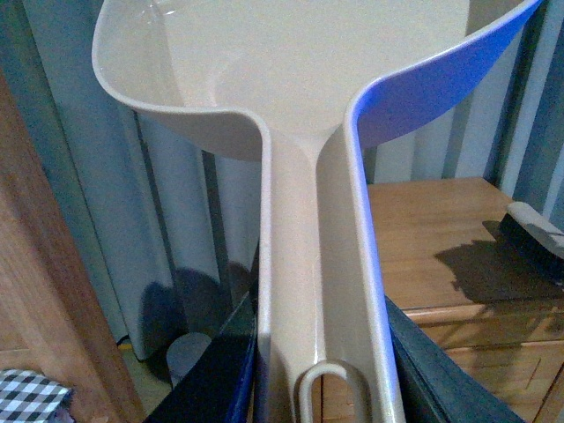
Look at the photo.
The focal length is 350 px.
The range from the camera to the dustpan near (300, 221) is 10.7 centimetres.
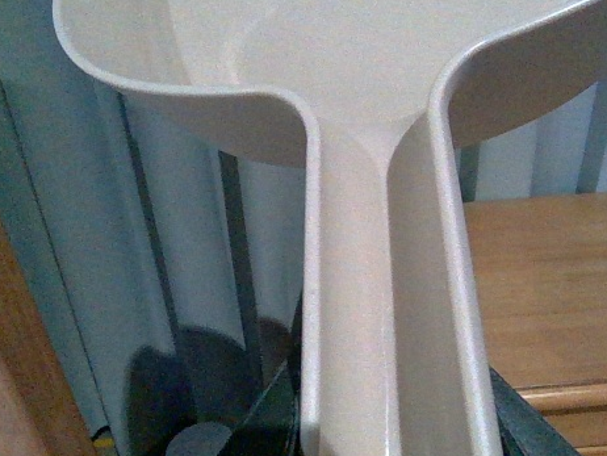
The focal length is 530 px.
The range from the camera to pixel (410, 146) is 10.4 centimetres.
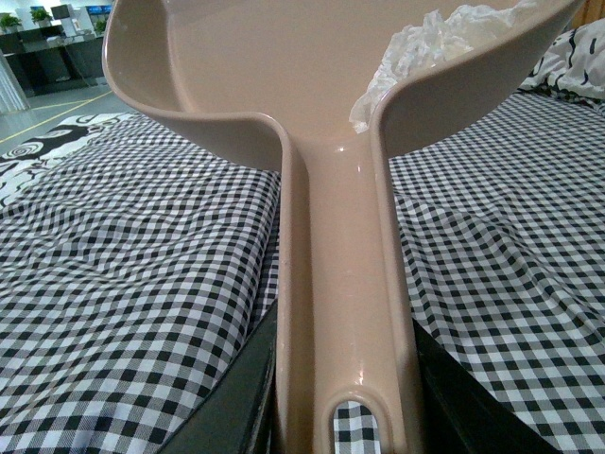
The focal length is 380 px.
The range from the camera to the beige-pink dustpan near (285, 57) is 20.2 centimetres.
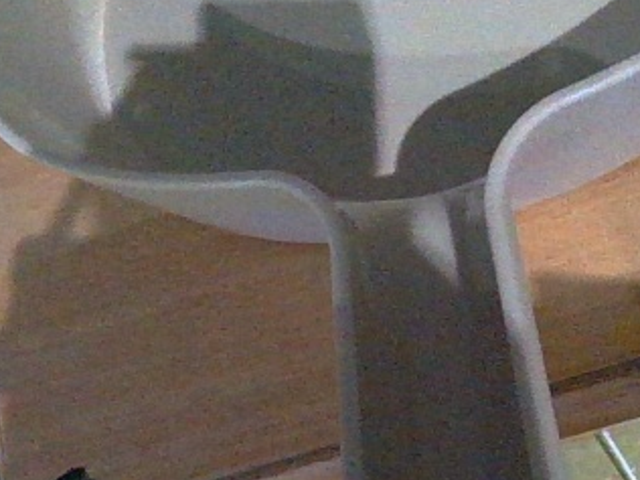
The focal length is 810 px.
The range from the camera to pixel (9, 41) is 22.3 centimetres.
